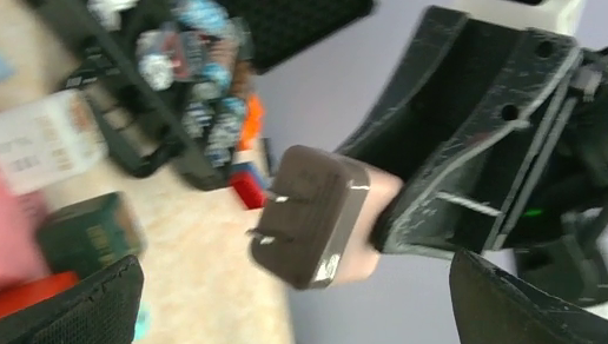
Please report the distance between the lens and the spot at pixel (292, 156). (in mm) Its depth is about 159 mm.
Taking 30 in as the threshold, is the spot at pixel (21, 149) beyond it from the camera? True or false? False.
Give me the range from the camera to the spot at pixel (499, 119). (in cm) Approximately 20.2 cm.
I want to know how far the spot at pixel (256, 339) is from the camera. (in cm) Roughly 73.5 cm.
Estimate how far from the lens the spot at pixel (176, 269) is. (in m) 0.591 m, roughly.
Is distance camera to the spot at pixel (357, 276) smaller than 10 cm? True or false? False.
